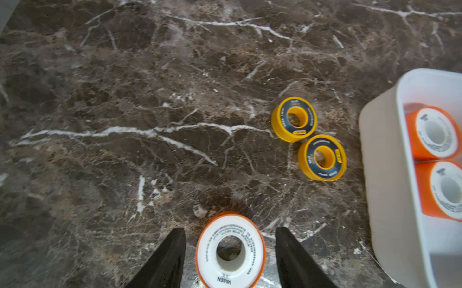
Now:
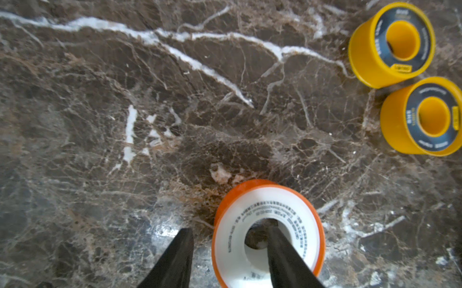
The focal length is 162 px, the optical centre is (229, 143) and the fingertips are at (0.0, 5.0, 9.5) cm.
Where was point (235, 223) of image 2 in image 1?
[209, 242]
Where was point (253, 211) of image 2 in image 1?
[219, 232]
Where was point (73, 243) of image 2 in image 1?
[105, 274]
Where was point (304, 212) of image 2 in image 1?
[250, 229]
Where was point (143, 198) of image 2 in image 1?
[151, 235]
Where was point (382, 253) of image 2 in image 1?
[315, 252]
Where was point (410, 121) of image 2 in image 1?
[311, 162]
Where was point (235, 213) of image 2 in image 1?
[208, 235]
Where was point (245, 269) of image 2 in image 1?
[218, 271]
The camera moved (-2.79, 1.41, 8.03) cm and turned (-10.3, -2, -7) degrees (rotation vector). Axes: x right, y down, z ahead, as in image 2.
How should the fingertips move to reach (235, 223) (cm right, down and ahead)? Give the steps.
In image 1: (209, 242)
Lens distortion: small
Without the rotation = (209, 242) rotated by (10.3, 2, 7) degrees = (207, 203)
Disparity in x = 207 - 235 = -28 px
Pixels from centre = 207 - 229 = -22 px
Depth = (focal length × move right - pixels from centre × move ahead) / disparity = (162 × (-2.79) - (-22) × 8.03) / (-28) = (-451.98 - (-176.66)) / (-28) = -275.32 / (-28) = 9.8 cm
Right of the camera ≈ 0.4 cm
Down from the camera ≈ 4.5 cm
Offset = (right, down, depth) - fingertips = (0.4, 4.5, 9.8) - (0.0, 5.0, 9.5) = (0.4, -0.5, 0.3) cm
Would the fingertips close on that exact spot? yes
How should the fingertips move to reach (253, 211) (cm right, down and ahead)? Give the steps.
In image 1: (219, 232)
Lens distortion: small
Without the rotation = (219, 232) rotated by (10.3, 2, 7) degrees = (217, 196)
Disparity in x = 217 - 253 = -36 px
Pixels from centre = 217 - 229 = -12 px
Depth = (focal length × move right - pixels from centre × move ahead) / disparity = (162 × (-2.79) - (-12) × 8.03) / (-36) = (-451.98 - (-96.36)) / (-36) = -355.62 / (-36) = 9.9 cm
Right of the camera ≈ 1.5 cm
Down from the camera ≈ 3.9 cm
Offset = (right, down, depth) - fingertips = (1.5, 3.9, 9.9) - (0.0, 5.0, 9.5) = (1.5, -1.1, 0.4) cm
Would the fingertips close on that exact spot? maybe
